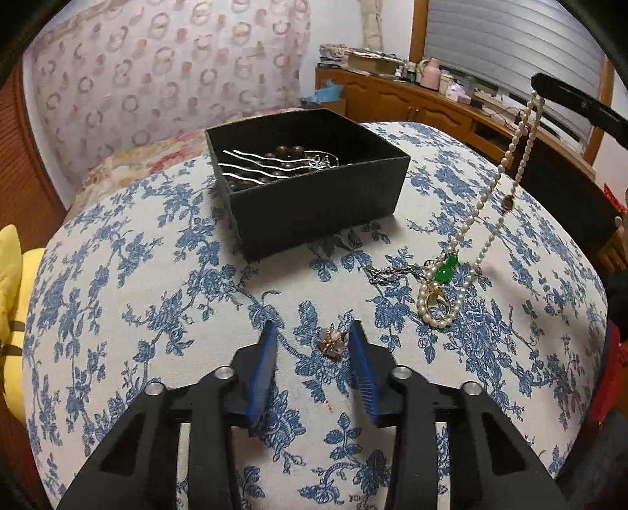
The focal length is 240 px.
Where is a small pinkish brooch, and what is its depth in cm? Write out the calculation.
Pixel: (333, 340)
Endpoints: (328, 357), (335, 328)
Span in the image = √((335 - 328)² + (357 - 328)²) = 30 px
Actual span ≈ 1.6 cm
Distance from the camera = focal length · actual span / span in the image = 240 · 1.6 / 30 = 12.8 cm
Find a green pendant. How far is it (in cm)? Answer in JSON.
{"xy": [446, 271], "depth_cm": 15.6}
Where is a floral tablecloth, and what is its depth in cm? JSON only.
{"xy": [157, 275], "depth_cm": 15.1}
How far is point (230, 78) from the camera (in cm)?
140.9
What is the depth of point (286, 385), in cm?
11.3
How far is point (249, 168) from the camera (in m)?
0.18
